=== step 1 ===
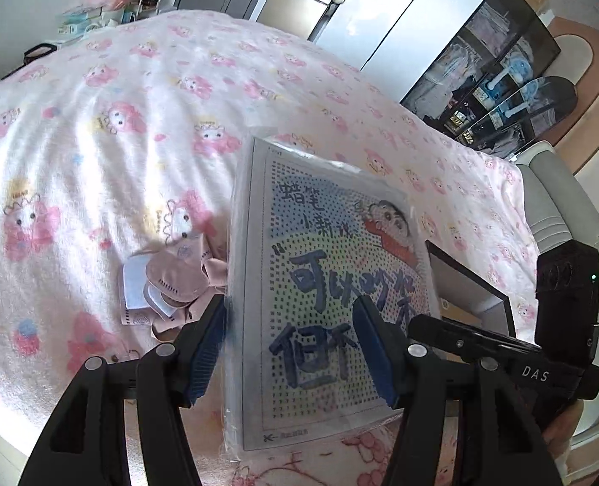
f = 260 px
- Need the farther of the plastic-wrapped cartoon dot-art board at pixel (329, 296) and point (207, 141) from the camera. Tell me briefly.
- Point (207, 141), it's more distant.
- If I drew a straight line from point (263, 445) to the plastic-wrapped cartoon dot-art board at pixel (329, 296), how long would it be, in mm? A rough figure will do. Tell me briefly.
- Straight line: 77 mm.
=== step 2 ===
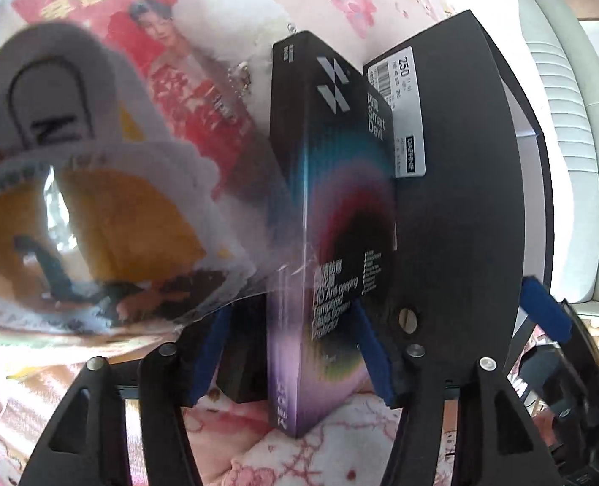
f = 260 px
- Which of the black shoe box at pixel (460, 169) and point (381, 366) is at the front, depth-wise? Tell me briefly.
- Going with point (381, 366).
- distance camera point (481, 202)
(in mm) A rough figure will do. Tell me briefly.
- Estimated at 101 mm.
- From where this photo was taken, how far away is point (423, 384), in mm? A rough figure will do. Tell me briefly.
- Its depth is about 59 mm.
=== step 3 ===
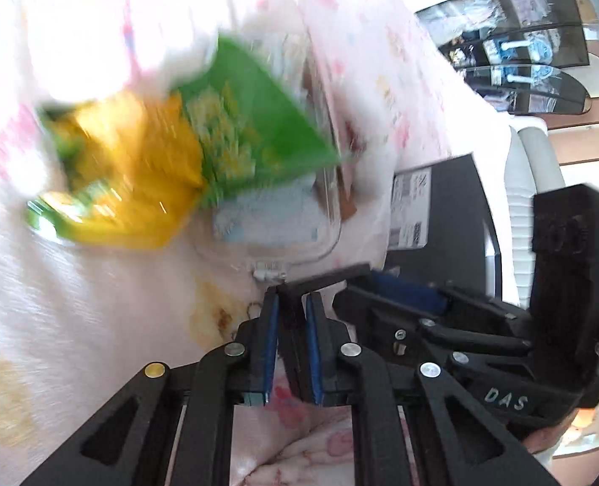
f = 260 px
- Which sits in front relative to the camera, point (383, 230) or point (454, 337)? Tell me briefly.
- Should be point (454, 337).
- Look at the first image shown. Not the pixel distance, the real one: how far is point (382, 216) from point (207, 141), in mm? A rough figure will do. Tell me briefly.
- 288 mm
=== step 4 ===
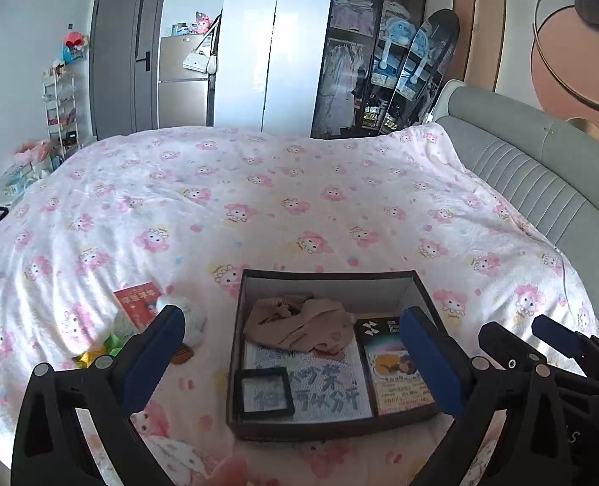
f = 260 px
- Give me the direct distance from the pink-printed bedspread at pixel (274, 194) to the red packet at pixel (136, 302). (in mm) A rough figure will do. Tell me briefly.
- It's about 488 mm.
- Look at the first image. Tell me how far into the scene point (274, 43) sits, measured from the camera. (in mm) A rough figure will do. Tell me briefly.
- I'd estimate 731 mm.
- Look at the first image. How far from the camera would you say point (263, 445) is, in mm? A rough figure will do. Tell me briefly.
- Point (263, 445) sits about 80 mm away.
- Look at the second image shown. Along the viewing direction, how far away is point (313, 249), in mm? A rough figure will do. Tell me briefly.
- It's 90 mm away.
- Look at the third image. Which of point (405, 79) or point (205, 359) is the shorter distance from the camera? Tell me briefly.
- Point (205, 359) is closer.
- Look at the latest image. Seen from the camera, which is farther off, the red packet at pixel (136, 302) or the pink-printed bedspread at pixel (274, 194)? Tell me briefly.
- the pink-printed bedspread
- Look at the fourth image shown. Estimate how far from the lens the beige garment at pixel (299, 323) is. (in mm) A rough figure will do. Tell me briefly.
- Somewhere near 376 mm.
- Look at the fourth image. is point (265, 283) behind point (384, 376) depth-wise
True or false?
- true
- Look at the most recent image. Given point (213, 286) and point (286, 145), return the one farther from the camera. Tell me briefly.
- Probably point (286, 145).
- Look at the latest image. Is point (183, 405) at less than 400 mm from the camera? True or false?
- true
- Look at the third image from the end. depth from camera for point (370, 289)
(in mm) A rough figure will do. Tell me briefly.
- I'd estimate 124 mm.
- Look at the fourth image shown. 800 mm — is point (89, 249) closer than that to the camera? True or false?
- true
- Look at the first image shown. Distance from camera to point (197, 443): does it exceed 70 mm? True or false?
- true
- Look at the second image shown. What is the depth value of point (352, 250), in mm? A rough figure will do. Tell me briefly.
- Approximately 108 mm.
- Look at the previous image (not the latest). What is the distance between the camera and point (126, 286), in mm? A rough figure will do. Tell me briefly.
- I'd say 94 mm.
